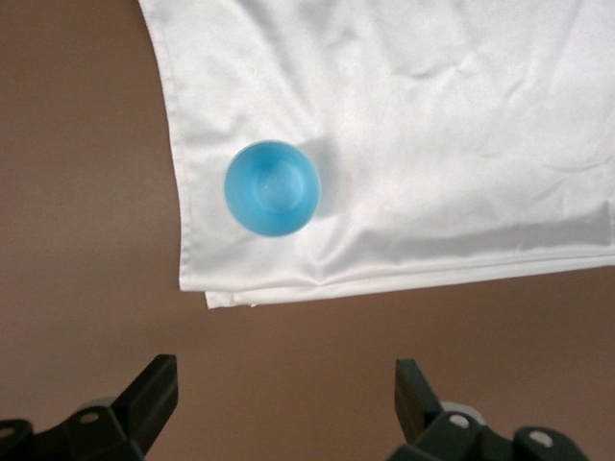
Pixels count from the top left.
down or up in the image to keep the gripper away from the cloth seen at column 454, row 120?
down
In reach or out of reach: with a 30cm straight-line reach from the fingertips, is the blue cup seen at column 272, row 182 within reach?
yes
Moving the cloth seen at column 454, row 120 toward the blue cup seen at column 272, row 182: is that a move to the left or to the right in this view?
left
